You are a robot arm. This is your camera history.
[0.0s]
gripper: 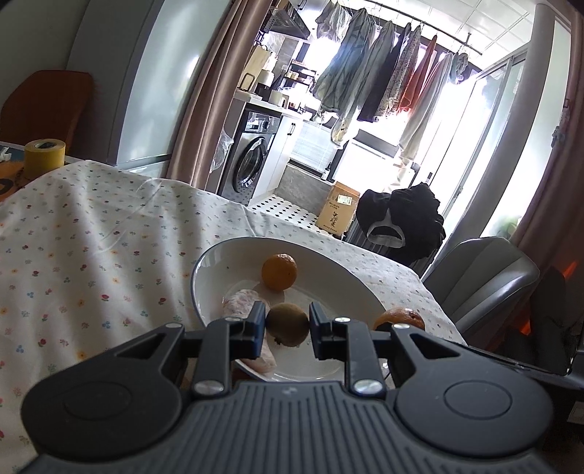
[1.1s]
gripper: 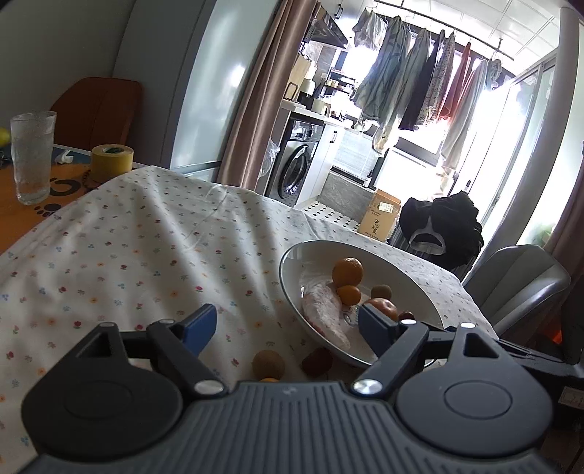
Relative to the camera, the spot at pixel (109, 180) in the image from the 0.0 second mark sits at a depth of 14.3 inches.
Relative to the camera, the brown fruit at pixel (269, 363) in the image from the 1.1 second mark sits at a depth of 7.5 inches.
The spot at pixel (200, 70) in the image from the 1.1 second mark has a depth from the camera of 29.4 inches.
